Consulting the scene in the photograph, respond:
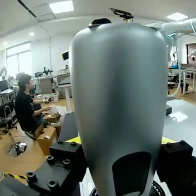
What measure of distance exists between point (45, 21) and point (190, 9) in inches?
175.34

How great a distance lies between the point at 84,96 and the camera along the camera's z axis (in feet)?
0.21

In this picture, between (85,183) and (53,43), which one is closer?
(85,183)

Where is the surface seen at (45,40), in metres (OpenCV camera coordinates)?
(-2.451, -2.408, 4.375)

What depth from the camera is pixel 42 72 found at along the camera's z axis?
4081mm

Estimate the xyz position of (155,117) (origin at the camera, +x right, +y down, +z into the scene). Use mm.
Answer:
(33, 12, 61)

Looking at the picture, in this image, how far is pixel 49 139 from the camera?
1.25m

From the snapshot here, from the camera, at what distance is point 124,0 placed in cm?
216.2

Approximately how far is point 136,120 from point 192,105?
62.5 centimetres

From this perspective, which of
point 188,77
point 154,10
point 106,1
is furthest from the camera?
point 188,77

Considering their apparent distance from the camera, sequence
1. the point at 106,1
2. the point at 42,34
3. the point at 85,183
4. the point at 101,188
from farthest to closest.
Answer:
1. the point at 42,34
2. the point at 106,1
3. the point at 85,183
4. the point at 101,188

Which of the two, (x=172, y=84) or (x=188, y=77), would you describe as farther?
(x=188, y=77)

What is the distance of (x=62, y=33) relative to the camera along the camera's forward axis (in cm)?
436.2

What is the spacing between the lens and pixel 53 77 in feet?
12.32

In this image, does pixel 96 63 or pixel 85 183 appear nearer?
pixel 96 63

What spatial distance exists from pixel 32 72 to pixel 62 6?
131.71 inches

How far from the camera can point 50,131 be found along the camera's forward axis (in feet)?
4.52

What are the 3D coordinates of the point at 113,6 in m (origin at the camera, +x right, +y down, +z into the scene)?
(0.270, -2.521, 2.512)

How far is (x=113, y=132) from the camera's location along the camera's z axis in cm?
6.2

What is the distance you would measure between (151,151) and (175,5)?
3.67 meters

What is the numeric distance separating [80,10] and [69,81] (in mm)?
2453

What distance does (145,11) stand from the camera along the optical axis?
271.5 cm

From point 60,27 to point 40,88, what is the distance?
229.1cm
